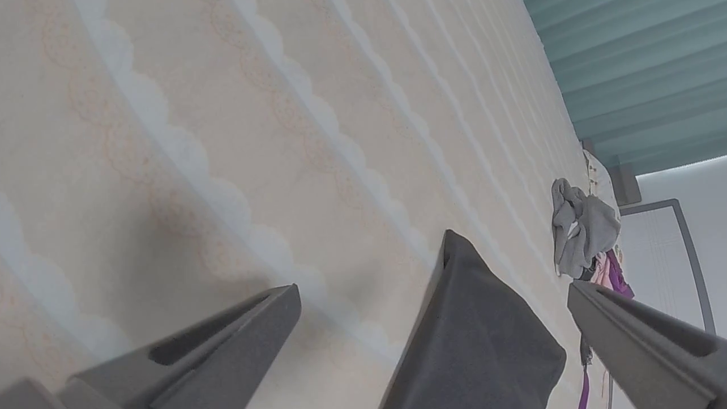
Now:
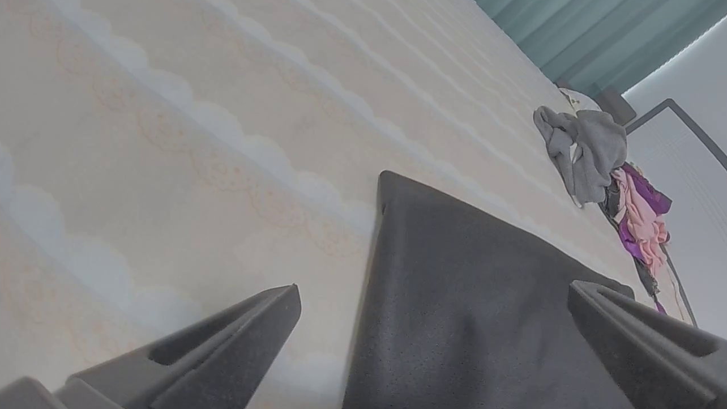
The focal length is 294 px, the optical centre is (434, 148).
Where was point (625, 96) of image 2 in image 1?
[638, 178]
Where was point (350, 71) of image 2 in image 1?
[447, 142]
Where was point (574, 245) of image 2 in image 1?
[543, 306]
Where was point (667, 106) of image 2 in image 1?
[671, 205]
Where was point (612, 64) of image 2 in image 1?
[640, 146]
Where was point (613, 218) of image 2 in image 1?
hidden
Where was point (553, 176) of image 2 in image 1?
[548, 245]
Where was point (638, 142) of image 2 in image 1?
[631, 227]
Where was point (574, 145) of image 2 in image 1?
[575, 223]
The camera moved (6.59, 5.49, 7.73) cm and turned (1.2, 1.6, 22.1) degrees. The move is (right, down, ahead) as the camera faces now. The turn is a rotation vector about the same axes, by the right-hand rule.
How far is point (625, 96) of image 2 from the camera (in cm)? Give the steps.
Same point in image 1: (638, 178)
Lens distortion: too large to triangulate
Depth by eye ≈ 162.6 cm
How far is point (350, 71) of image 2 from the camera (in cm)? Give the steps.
Same point in image 1: (447, 142)
Lens distortion: small
Corrected for the turn = (447, 142) rotated by (-1.2, -1.6, -22.1) degrees = (437, 145)
Parallax in x = 437 − 350 = 87 px
Pixels from centre = 437 − 434 = 3 px
Depth = (focal length × move right − pixels from centre × move ahead) ÷ parallax = (294 × 6.59 − 3 × 7.73) ÷ 87 = (1937.46 − 23.19) ÷ 87 = 1914.27 ÷ 87 = 22.0 cm
